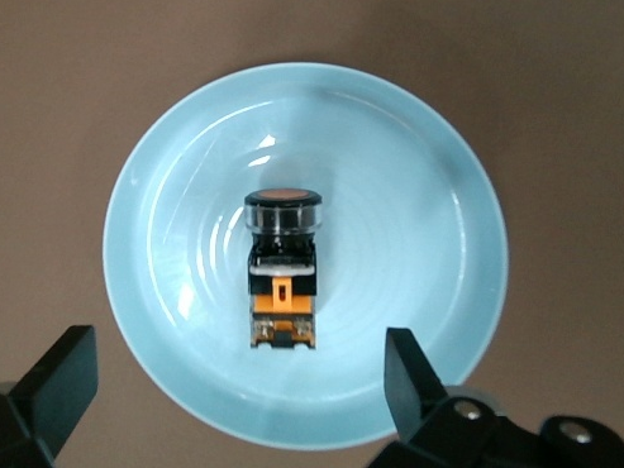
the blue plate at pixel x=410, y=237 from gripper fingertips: 10.4 centimeters
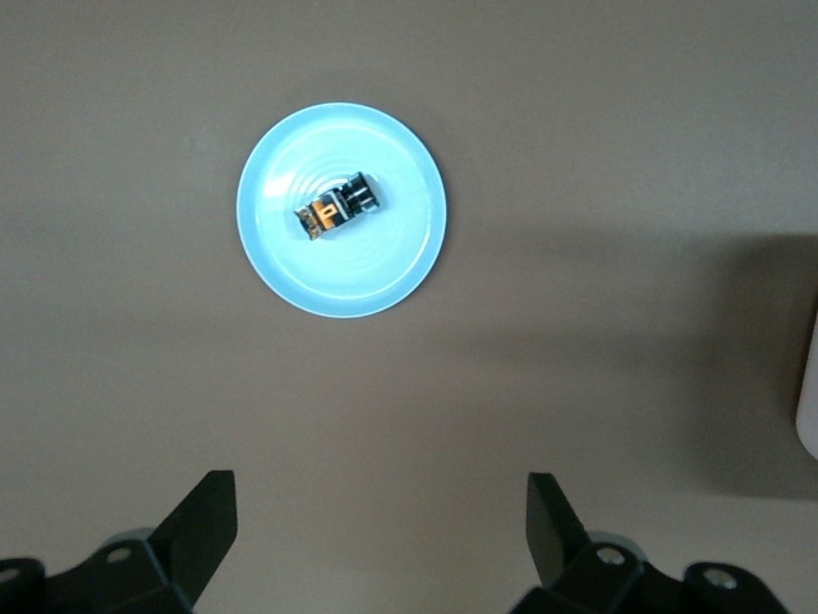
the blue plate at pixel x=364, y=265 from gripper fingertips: 31.0 centimeters
